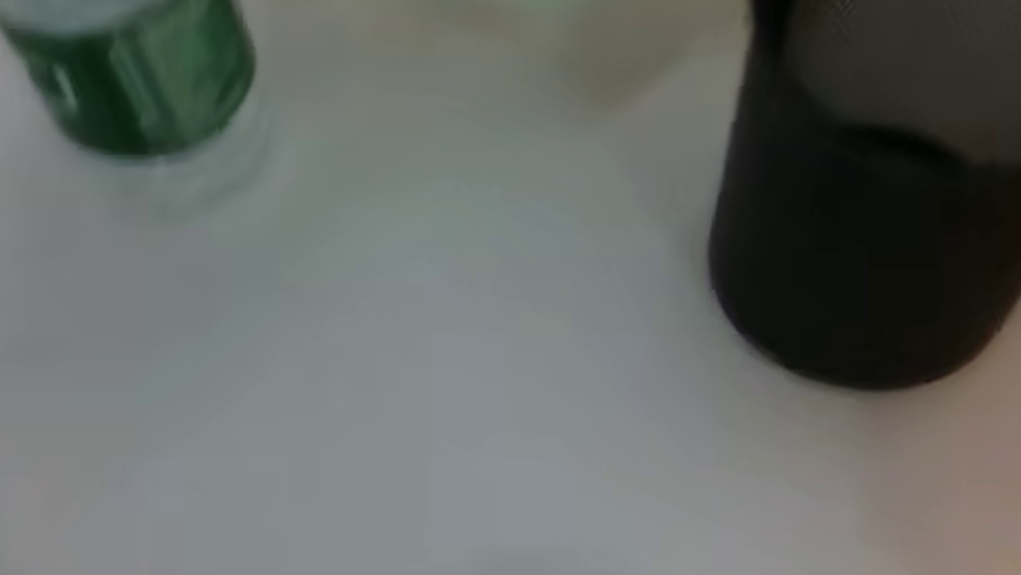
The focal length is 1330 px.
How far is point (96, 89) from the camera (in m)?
0.325
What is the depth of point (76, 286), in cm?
36.7
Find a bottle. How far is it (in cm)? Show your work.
Position in the image: (113, 3)
Opposite edges: (27, 68), (236, 1)
Size in the image = sqrt((236 - 27)^2 + (68 - 1)^2) = 219 px
Real size: about 5.4 cm
Depth = focal length * real size / size in the image = 1330 * 5.4 / 219 = 32.8 cm
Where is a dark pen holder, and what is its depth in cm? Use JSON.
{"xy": [940, 96], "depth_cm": 32.6}
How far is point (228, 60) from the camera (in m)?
0.342
